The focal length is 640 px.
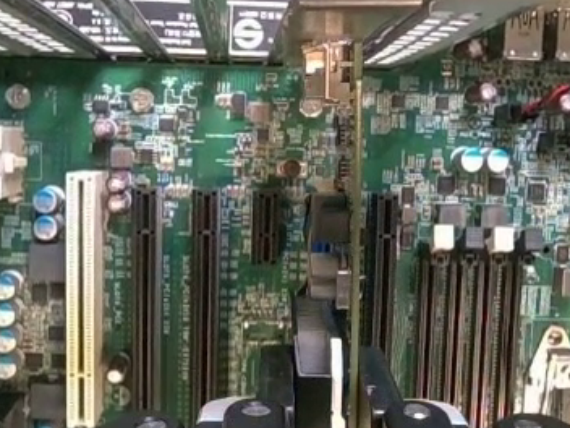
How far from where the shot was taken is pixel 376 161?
0.742ft

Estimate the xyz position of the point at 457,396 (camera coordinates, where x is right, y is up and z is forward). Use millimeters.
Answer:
(63, -66, 233)

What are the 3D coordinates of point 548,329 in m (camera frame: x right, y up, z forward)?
(0.097, -0.043, 0.236)

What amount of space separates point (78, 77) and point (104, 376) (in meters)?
0.10

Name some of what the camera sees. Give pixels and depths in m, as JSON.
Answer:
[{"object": "motherboard", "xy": [533, 159], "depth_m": 0.230}, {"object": "gpu", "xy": [319, 388], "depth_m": 0.139}]

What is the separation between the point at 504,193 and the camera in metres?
0.23

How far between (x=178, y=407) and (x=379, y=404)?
4.86 inches

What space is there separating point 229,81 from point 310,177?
4.4 centimetres

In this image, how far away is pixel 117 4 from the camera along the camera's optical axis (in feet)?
0.43

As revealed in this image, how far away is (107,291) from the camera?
8.69 inches

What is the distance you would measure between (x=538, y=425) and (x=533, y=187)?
0.14m

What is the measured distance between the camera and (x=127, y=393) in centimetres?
22.3

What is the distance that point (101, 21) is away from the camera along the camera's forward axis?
155 mm

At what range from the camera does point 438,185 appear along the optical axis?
0.23 meters

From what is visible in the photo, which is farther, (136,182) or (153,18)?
(136,182)

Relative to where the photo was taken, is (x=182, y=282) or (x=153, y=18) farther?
(x=182, y=282)

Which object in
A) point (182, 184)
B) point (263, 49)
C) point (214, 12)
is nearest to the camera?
point (214, 12)

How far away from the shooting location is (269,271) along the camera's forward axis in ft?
0.74
